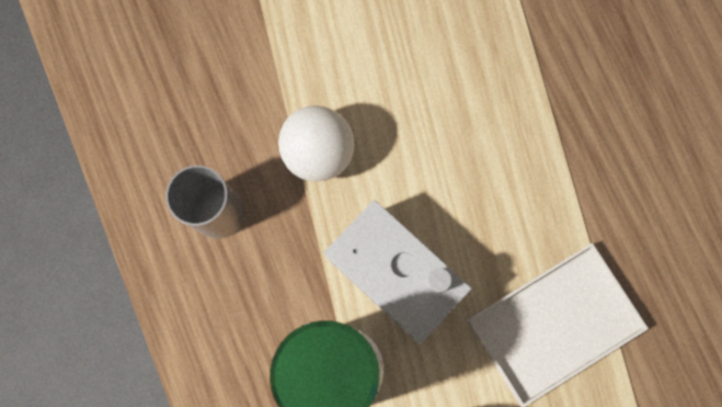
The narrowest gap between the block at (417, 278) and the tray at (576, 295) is 1.5 centimeters.
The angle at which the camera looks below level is 77°.
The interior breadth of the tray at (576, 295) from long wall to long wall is 7.4 centimeters.
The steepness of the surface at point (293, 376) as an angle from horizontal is 0°.
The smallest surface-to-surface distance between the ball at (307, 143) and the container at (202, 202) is 4.4 centimeters.
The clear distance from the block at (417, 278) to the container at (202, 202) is 7.5 centimeters.
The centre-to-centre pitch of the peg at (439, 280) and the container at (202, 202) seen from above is 18.2 centimeters.
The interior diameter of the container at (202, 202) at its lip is 4.1 centimeters.
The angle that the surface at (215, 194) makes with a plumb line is 89°.
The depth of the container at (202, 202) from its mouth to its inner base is 5.7 centimeters.
